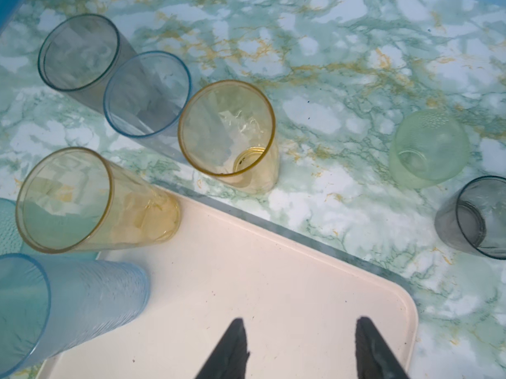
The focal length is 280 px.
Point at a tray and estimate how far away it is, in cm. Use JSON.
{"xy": [226, 271], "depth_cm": 34.0}
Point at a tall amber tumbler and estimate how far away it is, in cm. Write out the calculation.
Location: (102, 221)
Opposite edges: (93, 151), (100, 249)
Span in pixels = sqrt((100 - 93)^2 + (249 - 151)^2) = 98 px
Physical span: about 7.9 cm
Distance = focal length * physical span / span in pixels = 280 * 7.9 / 98 = 22.6 cm
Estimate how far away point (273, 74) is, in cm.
41.4
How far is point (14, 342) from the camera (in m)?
0.237
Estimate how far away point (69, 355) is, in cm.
32.8
